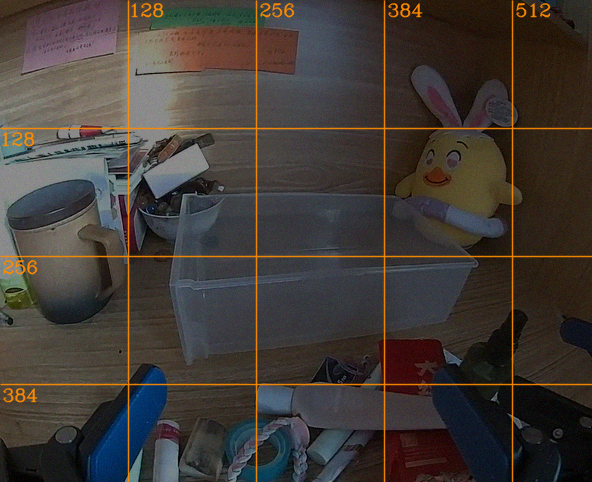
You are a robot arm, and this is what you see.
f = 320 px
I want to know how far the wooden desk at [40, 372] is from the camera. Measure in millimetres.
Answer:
187 mm
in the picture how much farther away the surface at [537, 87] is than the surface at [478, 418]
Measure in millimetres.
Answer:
261 mm
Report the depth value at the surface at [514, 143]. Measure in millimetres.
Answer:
391 mm
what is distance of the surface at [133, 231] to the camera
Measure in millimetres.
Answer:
328 mm
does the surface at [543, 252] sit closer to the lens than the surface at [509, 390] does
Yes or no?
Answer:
no
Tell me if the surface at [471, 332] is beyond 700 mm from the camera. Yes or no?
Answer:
no
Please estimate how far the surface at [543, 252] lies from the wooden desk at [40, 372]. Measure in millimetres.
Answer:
599 mm
